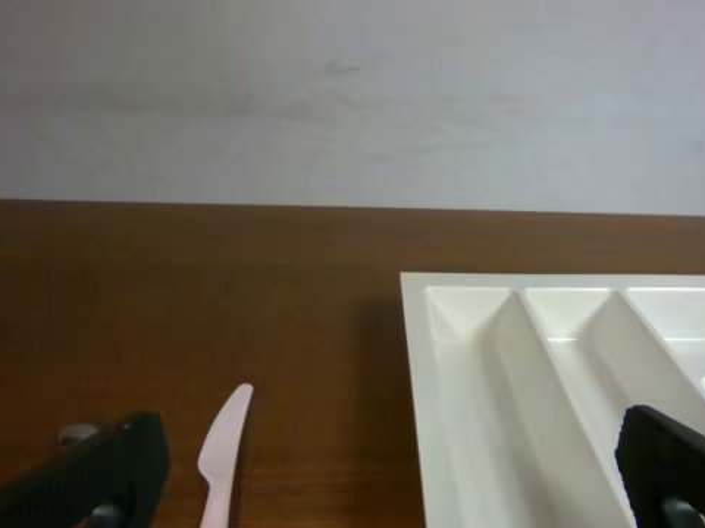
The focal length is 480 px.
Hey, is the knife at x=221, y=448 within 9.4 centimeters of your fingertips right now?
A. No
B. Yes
A
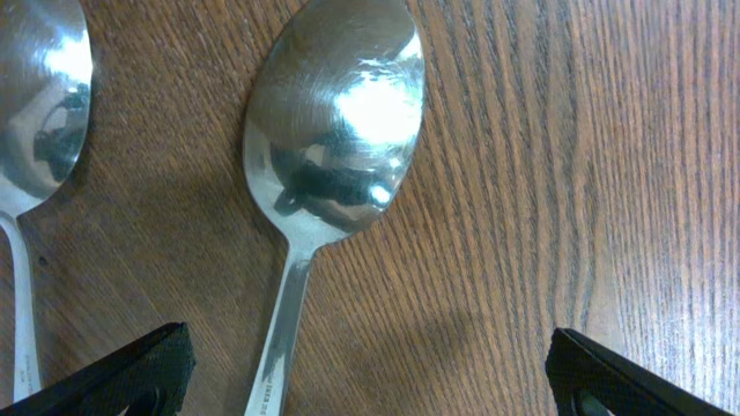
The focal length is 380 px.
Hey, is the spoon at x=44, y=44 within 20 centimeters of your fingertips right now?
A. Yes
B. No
A
